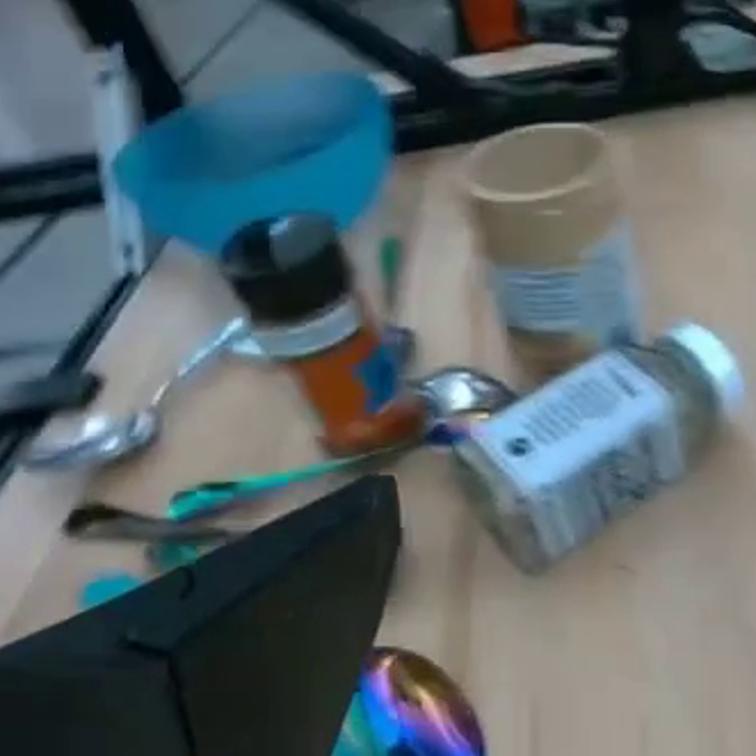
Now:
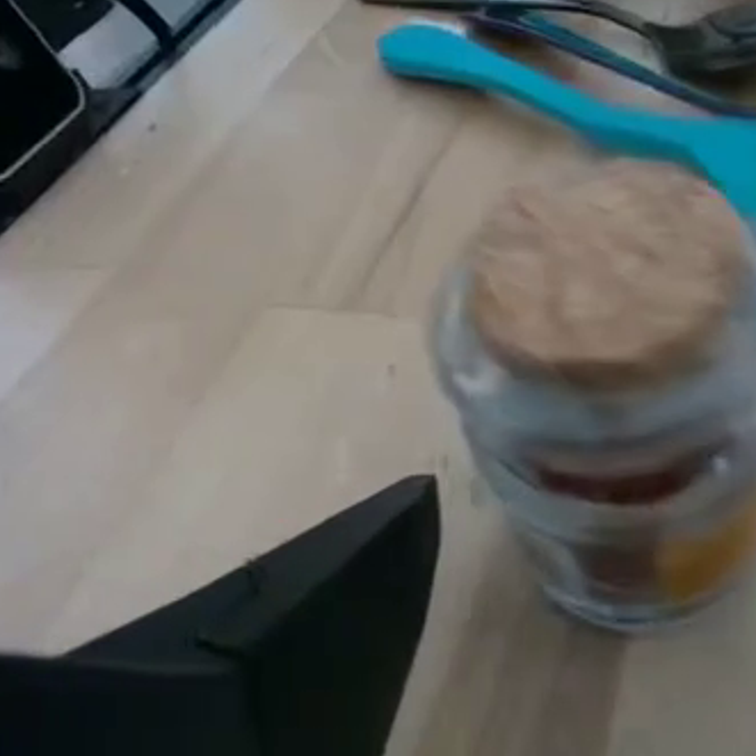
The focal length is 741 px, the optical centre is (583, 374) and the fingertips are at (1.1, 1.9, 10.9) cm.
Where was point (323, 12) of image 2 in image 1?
[38, 556]
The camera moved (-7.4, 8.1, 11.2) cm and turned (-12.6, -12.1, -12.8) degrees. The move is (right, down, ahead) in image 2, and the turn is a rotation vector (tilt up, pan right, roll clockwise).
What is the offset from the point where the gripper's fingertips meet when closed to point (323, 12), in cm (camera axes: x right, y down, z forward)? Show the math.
Match in image 1: (38, 556)
Lens distortion: small
With the camera's turn undone = (38, 556) rotated by (12.6, 12.1, 12.8) degrees = (248, 287)
Disparity in y = 287 - 12 = 275 px
Pixels from centre = 287 - 374 = -87 px
Depth = (focal length × move down - pixels from centre × move ahead) / disparity = (741 × 8.1 - (-87) × 11.2) / 275 = (6002.1 - (-974.4)) / 275 = 6976.5 / 275 = 25.4 cm
Right of the camera ≈ -9.0 cm
Down from the camera ≈ -12.5 cm
Offset = (right, down, depth) - fingertips = (-9.0, -12.5, 25.4) - (1.1, 1.9, 10.9) = (-10.1, -14.4, 14.5) cm
Between the fingers? no
